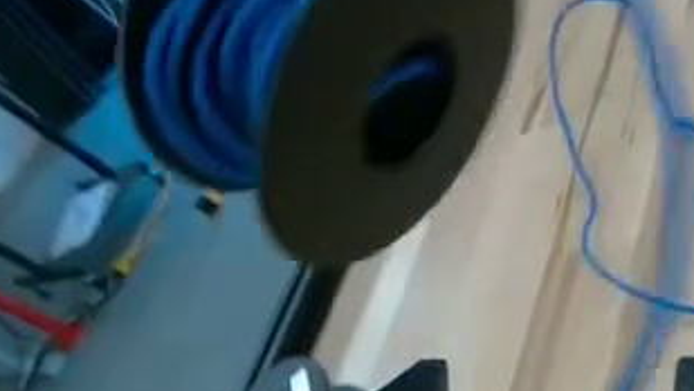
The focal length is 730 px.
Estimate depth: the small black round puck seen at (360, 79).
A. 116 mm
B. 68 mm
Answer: A.
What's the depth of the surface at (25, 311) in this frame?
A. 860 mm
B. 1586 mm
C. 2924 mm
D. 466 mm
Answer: C.
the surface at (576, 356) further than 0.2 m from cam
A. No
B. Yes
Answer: B.
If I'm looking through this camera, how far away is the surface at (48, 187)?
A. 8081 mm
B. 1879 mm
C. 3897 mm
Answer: C.
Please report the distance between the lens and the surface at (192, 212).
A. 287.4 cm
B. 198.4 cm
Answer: A.
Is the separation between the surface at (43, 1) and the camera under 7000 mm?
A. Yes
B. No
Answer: A.
